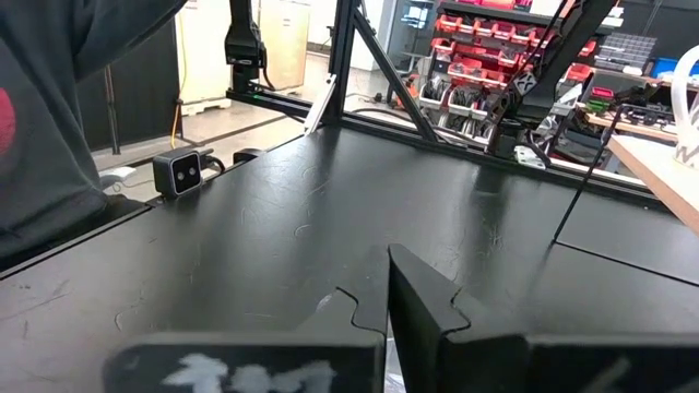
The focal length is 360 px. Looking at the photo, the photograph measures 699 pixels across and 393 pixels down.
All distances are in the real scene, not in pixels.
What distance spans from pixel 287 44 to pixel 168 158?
3432 mm

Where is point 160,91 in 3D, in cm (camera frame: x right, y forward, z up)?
(-132.0, 244.0, 73.9)

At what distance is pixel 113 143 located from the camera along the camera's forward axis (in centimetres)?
226.1

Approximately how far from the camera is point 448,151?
722mm

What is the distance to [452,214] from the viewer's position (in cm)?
48.5

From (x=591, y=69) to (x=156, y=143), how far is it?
2.878m

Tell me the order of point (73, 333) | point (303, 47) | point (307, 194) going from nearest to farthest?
point (73, 333) < point (307, 194) < point (303, 47)

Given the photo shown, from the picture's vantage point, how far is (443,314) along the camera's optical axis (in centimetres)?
7.0

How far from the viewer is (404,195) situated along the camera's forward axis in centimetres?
51.6

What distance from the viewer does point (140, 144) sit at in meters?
2.440

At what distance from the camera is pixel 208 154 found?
0.463 m

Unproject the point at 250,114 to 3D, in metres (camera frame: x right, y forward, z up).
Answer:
(-0.945, 3.362, 0.794)

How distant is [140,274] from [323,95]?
0.524m

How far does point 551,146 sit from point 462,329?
2.318m

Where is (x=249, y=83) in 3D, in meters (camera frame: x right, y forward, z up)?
(-0.244, 0.858, 0.277)

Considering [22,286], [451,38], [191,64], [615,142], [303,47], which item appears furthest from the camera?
[303,47]

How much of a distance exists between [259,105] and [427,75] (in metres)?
1.756

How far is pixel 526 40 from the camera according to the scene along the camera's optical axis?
6.816ft

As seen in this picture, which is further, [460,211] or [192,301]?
[460,211]

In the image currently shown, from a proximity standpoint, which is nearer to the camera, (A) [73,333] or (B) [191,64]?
(A) [73,333]

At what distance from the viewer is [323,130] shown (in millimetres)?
740

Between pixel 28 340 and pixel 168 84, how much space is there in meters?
2.656

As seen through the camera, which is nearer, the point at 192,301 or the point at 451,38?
the point at 192,301
